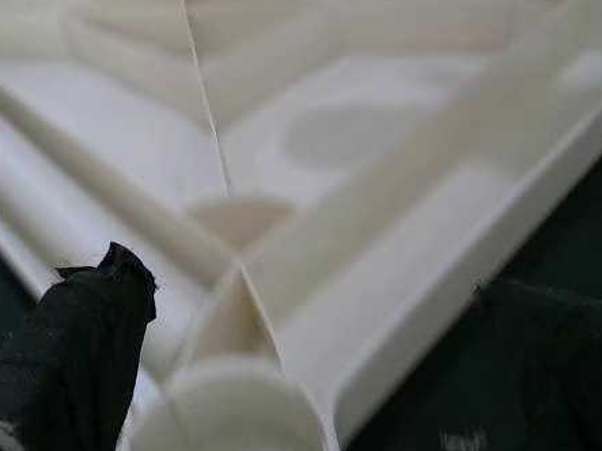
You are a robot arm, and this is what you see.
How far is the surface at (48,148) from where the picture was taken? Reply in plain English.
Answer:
The scene depth at the surface at (48,148) is 28.6 cm.
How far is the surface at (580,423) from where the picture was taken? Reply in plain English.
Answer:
The scene depth at the surface at (580,423) is 7.6 cm.
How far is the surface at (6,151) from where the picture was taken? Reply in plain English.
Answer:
The scene depth at the surface at (6,151) is 28.0 cm.
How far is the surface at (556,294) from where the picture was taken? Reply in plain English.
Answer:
The scene depth at the surface at (556,294) is 8.6 cm.
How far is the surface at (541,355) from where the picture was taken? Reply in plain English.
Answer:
The scene depth at the surface at (541,355) is 8.3 cm.
